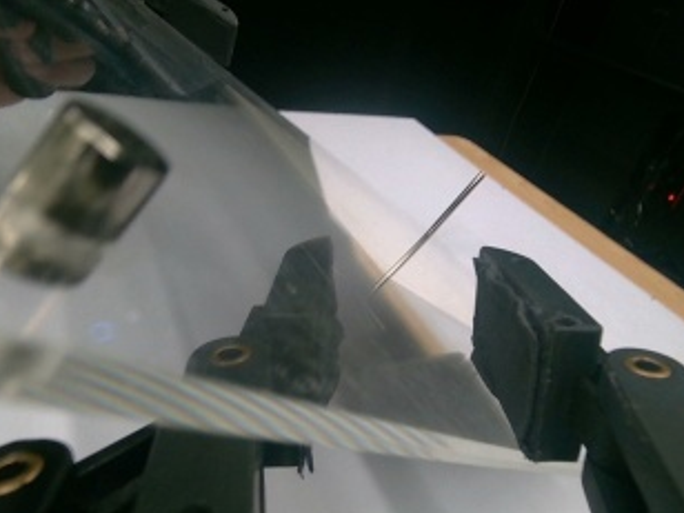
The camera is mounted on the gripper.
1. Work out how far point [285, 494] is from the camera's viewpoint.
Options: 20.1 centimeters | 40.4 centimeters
20.1 centimeters
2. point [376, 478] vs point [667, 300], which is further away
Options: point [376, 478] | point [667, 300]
point [667, 300]
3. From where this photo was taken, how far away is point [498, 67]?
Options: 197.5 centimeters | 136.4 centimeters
136.4 centimeters
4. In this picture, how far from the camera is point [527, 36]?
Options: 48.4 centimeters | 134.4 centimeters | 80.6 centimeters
134.4 centimeters
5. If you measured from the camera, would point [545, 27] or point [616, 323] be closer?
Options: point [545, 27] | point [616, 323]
point [616, 323]
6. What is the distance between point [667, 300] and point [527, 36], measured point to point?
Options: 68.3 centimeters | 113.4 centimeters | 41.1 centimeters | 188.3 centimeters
113.4 centimeters
